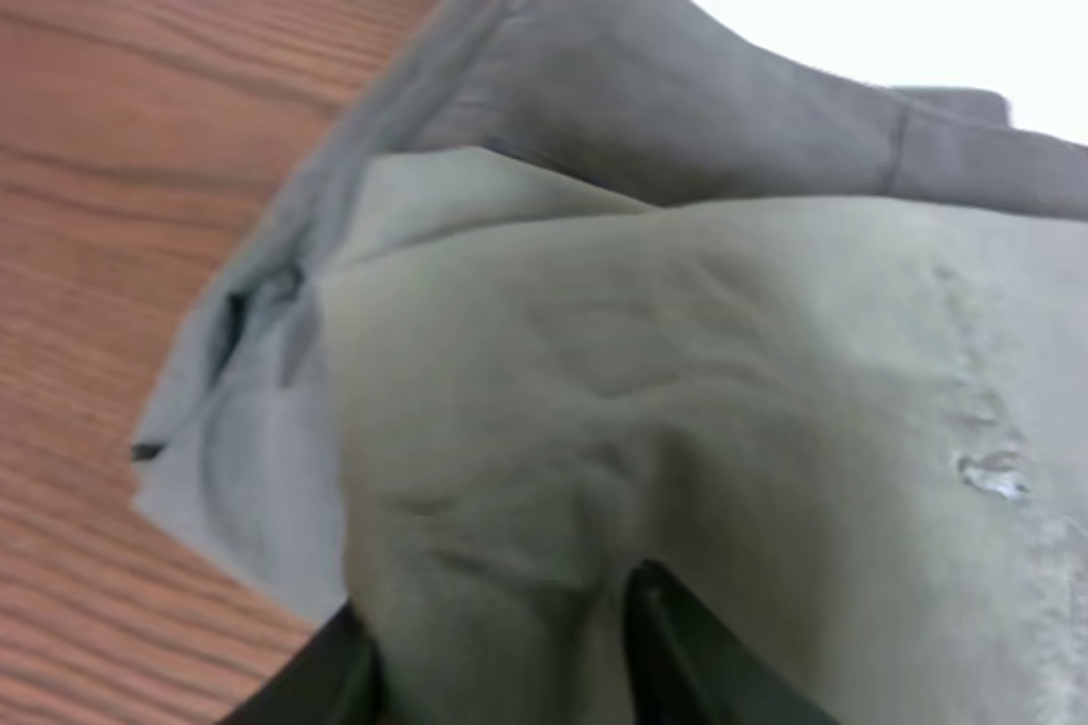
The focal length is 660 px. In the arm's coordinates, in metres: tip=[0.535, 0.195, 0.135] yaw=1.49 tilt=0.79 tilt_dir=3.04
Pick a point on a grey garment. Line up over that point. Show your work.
Grey garment: at (609, 89)
Where the gripper would land: (508, 592)
Offset right in the image: about 0.036 m
Offset up in the image: about 0.185 m
Image right, in the arm's axes = (cos(yaw), sin(yaw)) = (cos(1.49), sin(1.49)) = (0.081, 0.997)
Image up, in the arm's axes = (-sin(yaw), cos(yaw)) = (-0.997, 0.081)
Move = offset right * image right + offset up * image up = 0.036 * (0.081, 0.997) + 0.185 * (-0.997, 0.081) = (-0.182, 0.051) m
New position = tip + move = (0.535, 0.195) + (-0.182, 0.051) = (0.353, 0.246) m
Length of the move = sqrt((-0.182)^2 + 0.051^2) = 0.189 m
Lined up before moving (within 0.02 m)? 0.189 >= 0.02, so no
